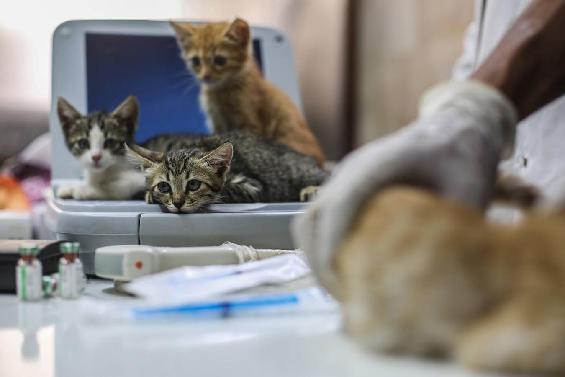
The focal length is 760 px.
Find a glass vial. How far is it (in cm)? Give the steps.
Pixel: (70, 271)
Edges: (70, 242), (71, 298)
Size in the image = √((71 - 70)² + (298 - 242)²) = 56 px
True size ≈ 4.1 cm
Distance = focal length · true size / size in the image = 760 · 4.1 / 56 = 55.6 cm
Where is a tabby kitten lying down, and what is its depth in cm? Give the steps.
Pixel: (224, 171)
Edges: (131, 157), (327, 174)
Size in the image = √((327 - 131)² + (174 - 157)²) = 197 px
True size ≈ 20.4 cm
Distance = focal length · true size / size in the image = 760 · 20.4 / 197 = 78.7 cm
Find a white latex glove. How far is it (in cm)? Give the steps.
Pixel: (414, 160)
Edges: (295, 242), (511, 103)
Size in the image = √((511 - 295)² + (242 - 103)²) = 257 px
True size ≈ 14.4 cm
Distance = focal length · true size / size in the image = 760 · 14.4 / 257 = 42.6 cm
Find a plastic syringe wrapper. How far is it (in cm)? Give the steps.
Pixel: (214, 291)
Edges: (82, 305), (324, 291)
Size in the image = √((324 - 82)² + (305 - 291)²) = 242 px
True size ≈ 15.7 cm
Distance = focal length · true size / size in the image = 760 · 15.7 / 242 = 49.3 cm
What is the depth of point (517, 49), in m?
0.536
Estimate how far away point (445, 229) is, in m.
0.383
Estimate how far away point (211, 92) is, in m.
0.970
